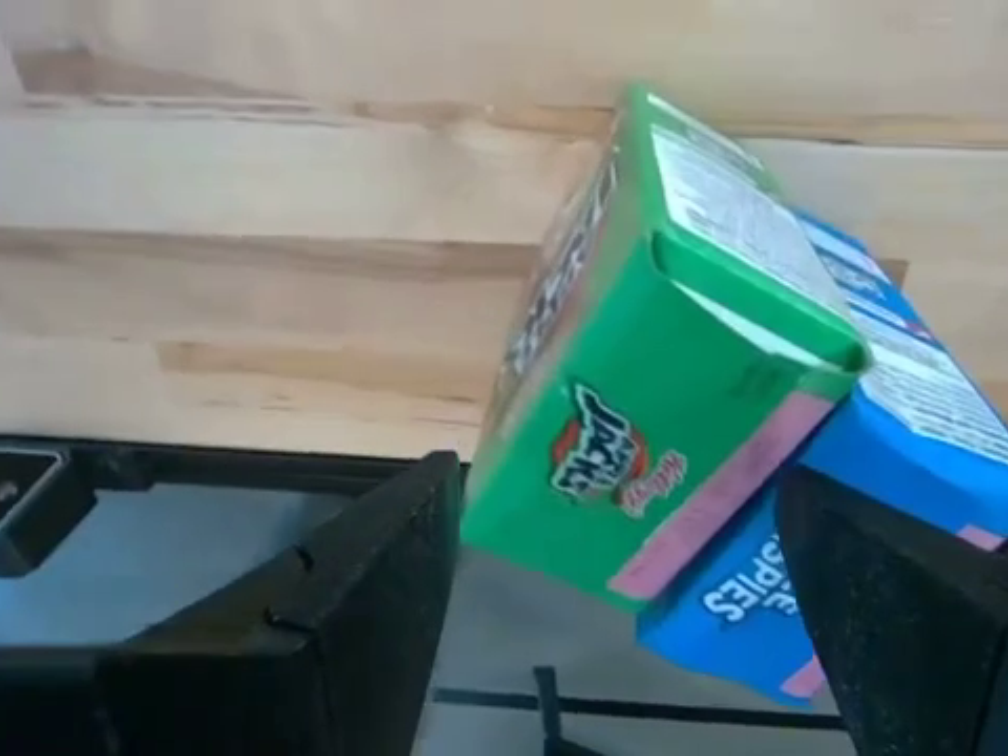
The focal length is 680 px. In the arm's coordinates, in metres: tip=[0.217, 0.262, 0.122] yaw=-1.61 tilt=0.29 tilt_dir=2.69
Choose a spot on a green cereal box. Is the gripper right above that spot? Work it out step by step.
Green cereal box: at (685, 353)
Spot straight below the gripper: (621, 468)
Offset right in the picture ~ 0.008 m
Offset up in the picture ~ 0.022 m
Picture right, in the arm's axes = (cos(yaw), sin(yaw)) = (cos(-1.61), sin(-1.61)) = (-0.039, -0.999)
Picture up, in the arm's axes = (-sin(yaw), cos(yaw)) = (0.999, -0.039)
Move = offset right * picture right + offset up * picture up = 0.008 * (-0.039, -0.999) + 0.022 * (0.999, -0.039) = (0.022, -0.009) m
Goal = tip + move = (0.217, 0.262) + (0.022, -0.009) = (0.239, 0.253) m
Length of the move = sqrt(0.022**2 + (-0.009)**2) = 0.024 m
Lined up (within 0.02 m)? 0.024 >= 0.02, so no
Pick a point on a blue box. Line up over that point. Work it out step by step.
Blue box: at (914, 442)
Spot straight below the gripper: (621, 468)
Offset right in the picture ~ 0.046 m
Offset up in the picture ~ 0.008 m
Picture right, in the arm's axes = (cos(yaw), sin(yaw)) = (cos(-1.61), sin(-1.61)) = (-0.039, -0.999)
Picture up, in the arm's axes = (-sin(yaw), cos(yaw)) = (0.999, -0.039)
Move = offset right * picture right + offset up * picture up = 0.046 * (-0.039, -0.999) + 0.008 * (0.999, -0.039) = (0.006, -0.046) m
Goal = tip + move = (0.217, 0.262) + (0.006, -0.046) = (0.223, 0.216) m
Length of the move = sqrt(0.006**2 + (-0.046)**2) = 0.046 m
Lined up before moving (within 0.02 m)? 0.046 >= 0.02, so no
